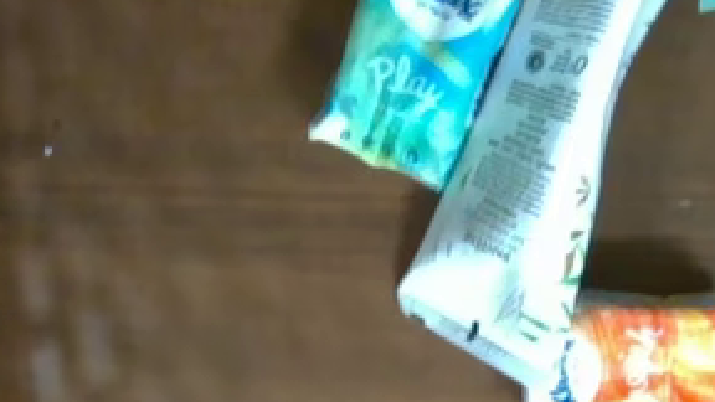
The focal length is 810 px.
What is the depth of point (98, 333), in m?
0.330
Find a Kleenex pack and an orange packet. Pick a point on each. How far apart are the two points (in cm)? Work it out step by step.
Kleenex pack: at (418, 55), depth ≈ 26.7 cm
Orange packet: at (641, 370), depth ≈ 29.0 cm
Difference in the image plane ≈ 13.2 cm
Depth difference = 29.0 − 26.7 = 2.3 cm
Straight-line distance = √(difference in the image plane² + depth difference²) = √(13.2² + 2.3²) = 13.4 cm
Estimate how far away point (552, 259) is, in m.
0.265
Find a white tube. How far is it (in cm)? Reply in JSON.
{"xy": [549, 137], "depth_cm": 25.7}
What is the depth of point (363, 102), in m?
0.270
